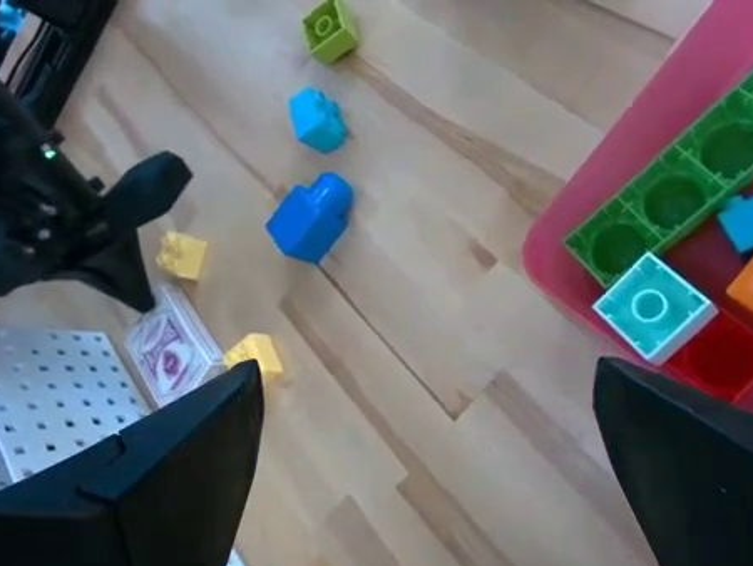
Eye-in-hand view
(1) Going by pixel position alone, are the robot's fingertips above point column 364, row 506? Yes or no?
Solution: Yes.
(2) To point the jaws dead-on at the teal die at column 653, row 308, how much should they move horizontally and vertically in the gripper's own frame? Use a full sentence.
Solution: The in-plane displacement from the gripper axis to the teal die at column 653, row 308 amounts to 9.4 centimeters to the right and 2.4 centimeters down.
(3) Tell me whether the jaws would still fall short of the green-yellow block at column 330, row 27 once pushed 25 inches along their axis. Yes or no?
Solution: No
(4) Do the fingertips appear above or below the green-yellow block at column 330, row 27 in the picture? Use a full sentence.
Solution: In the picture, the fingertips are below the green-yellow block at column 330, row 27.
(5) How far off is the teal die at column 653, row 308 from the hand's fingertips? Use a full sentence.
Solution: The separation between the fingertips and the teal die at column 653, row 308 measures 14.3 centimeters.
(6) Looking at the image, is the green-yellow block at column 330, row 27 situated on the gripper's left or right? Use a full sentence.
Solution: In the photo, the green-yellow block at column 330, row 27 is found to the left of the gripper.
